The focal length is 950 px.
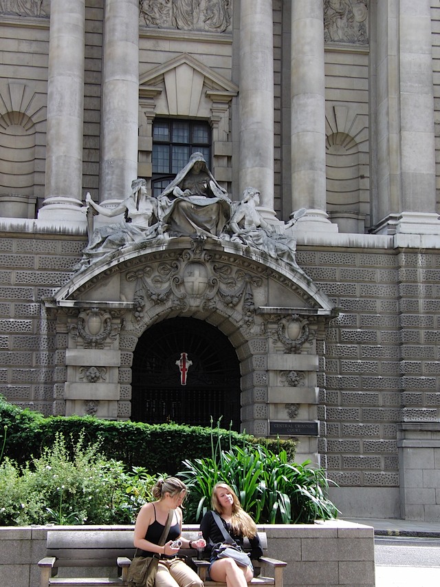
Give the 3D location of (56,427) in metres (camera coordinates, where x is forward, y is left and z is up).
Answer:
(18.41, 3.15, -2.59)

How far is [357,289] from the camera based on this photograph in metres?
26.8

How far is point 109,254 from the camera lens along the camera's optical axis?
954 inches

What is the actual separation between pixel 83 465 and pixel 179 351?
13.1m

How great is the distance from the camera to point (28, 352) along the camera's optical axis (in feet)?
80.8

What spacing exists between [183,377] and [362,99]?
35.3ft

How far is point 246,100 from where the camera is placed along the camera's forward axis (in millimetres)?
27906

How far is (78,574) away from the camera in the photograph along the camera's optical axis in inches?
482

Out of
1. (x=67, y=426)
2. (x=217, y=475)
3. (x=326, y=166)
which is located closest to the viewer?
(x=217, y=475)

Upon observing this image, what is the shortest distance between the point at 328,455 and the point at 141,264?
23.6 ft

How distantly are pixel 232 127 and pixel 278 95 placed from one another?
1.90 m

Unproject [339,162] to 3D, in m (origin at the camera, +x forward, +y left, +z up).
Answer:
(29.94, -3.74, 4.10)

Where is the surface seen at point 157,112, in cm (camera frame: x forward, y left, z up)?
(2883, 190, 546)

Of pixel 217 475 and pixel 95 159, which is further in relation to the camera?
pixel 95 159

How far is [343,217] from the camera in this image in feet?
95.4

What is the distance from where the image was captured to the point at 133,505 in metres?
13.4

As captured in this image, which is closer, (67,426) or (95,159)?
(67,426)

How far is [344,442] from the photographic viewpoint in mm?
26016

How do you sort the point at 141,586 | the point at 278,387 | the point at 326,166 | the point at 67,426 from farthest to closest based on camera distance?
the point at 326,166
the point at 278,387
the point at 67,426
the point at 141,586

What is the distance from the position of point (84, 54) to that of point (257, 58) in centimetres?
509

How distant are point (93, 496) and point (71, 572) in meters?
1.18

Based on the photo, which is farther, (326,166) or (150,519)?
(326,166)

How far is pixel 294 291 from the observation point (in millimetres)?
25172
